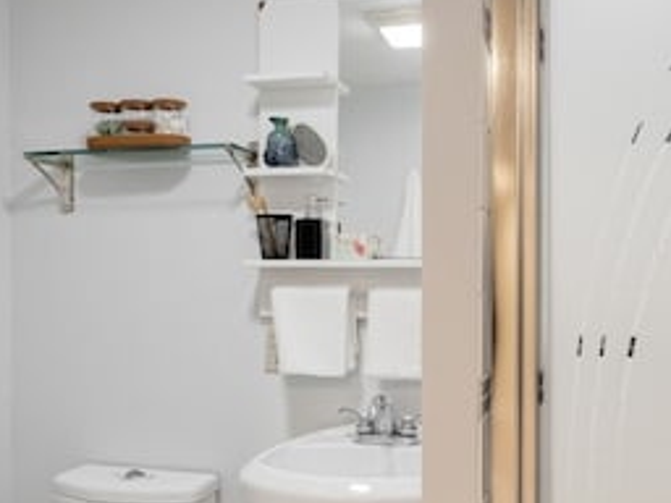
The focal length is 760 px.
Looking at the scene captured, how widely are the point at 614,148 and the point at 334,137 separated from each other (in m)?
1.02

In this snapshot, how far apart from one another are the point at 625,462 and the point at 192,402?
4.51 ft

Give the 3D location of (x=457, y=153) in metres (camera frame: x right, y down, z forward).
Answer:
(0.19, -0.15, 1.14)

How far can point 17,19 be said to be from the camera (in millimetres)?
2454

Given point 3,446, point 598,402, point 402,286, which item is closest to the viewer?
point 598,402

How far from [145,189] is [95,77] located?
1.20 feet

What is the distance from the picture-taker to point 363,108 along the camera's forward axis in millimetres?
2072

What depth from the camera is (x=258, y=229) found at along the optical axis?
6.88 ft

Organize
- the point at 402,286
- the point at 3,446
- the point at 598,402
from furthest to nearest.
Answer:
the point at 3,446, the point at 402,286, the point at 598,402

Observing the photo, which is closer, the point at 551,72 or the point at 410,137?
the point at 551,72

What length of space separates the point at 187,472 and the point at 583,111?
1.53 m

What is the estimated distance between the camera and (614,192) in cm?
113

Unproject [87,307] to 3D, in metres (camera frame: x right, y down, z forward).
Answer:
(-0.70, 0.17, 2.32)

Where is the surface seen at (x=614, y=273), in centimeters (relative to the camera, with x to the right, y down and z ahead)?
(43, 3, 112)

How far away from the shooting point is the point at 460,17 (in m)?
1.15

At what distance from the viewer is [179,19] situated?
2255mm

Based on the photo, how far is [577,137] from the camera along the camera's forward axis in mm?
1149

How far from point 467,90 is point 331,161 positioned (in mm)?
930

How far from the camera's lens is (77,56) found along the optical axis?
236 cm

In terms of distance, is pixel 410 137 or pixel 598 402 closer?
pixel 598 402

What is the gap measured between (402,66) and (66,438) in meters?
1.44

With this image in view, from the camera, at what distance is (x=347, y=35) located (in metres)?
2.07

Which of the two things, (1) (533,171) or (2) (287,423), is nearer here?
(1) (533,171)
